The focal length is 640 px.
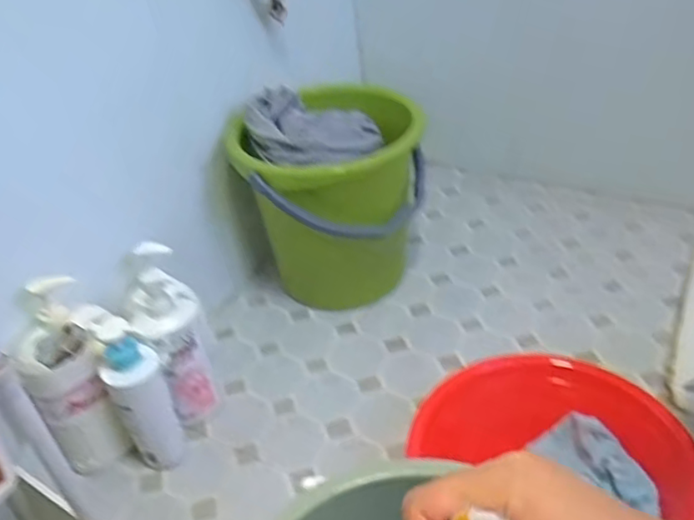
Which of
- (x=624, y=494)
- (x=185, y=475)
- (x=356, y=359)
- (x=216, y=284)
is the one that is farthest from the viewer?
(x=216, y=284)

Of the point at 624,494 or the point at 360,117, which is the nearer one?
the point at 624,494

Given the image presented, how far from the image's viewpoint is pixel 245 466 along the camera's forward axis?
908 millimetres

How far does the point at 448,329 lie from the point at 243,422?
37.5 centimetres

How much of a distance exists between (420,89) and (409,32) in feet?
0.458

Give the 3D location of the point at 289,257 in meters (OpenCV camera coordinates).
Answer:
(-0.098, -0.005, 1.089)

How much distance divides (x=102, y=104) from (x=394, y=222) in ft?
1.599

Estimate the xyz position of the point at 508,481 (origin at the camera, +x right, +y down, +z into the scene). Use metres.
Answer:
(0.063, 0.086, 0.248)

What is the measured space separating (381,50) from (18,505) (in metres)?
1.185

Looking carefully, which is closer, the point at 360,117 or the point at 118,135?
the point at 118,135

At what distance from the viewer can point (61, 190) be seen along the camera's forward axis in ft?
3.181

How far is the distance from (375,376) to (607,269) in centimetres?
49.8

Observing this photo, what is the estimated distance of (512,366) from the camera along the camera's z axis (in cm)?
86.5

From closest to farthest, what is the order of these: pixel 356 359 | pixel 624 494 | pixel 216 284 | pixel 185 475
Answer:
1. pixel 624 494
2. pixel 185 475
3. pixel 356 359
4. pixel 216 284

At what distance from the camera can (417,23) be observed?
1.500 metres

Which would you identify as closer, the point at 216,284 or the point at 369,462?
the point at 369,462

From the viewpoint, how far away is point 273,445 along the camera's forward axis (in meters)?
0.933

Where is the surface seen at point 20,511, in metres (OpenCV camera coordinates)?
(-0.408, 0.314, 0.796)

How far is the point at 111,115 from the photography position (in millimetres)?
973

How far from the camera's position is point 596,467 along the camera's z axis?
0.821 m

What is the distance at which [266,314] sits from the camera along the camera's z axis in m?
1.174

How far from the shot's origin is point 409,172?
1109 mm

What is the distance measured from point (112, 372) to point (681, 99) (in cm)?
119.6
